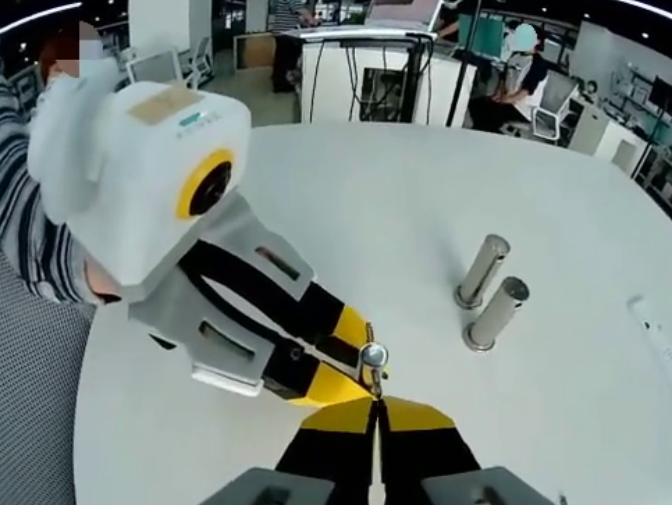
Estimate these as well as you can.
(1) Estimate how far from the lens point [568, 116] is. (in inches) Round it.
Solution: Close to 95 inches.
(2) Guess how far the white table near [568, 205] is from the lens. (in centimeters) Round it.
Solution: 35 centimeters, roughly.
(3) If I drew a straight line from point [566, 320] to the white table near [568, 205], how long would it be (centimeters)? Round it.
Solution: ~25 centimeters
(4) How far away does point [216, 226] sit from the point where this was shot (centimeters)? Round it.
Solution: Roughly 14 centimeters.
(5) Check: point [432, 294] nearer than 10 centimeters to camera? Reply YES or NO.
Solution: NO
